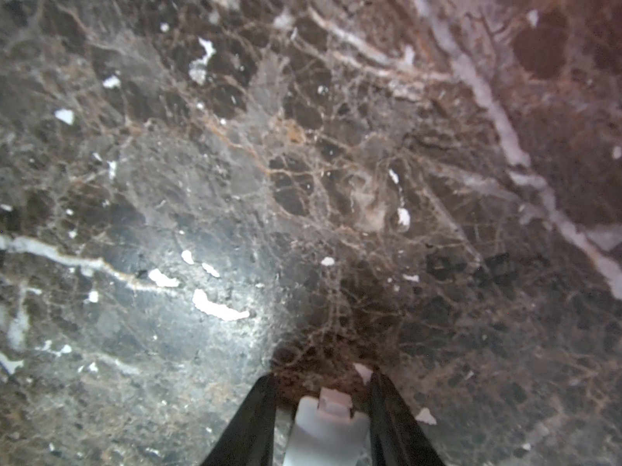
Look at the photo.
Is the small white cover plate located at (329, 427) more remote from the camera than the spot at (388, 451)?
Yes
Is the spot at (95, 440) set back farther from the camera than the spot at (544, 150)?
Yes
How far off is the spot at (111, 311) from whoever took this picture? (in cm)
10.0 cm, roughly.
Compute the depth of the spot at (198, 300) in camera coordinates. (in cm)
Maybe 9.7 cm.
Could you estimate how far the spot at (304, 259) is from the camera? (in cm)
9.1 cm, roughly.
What's the depth of the spot at (11, 411) in this frame? (in cm)
I'd say 11.0 cm.
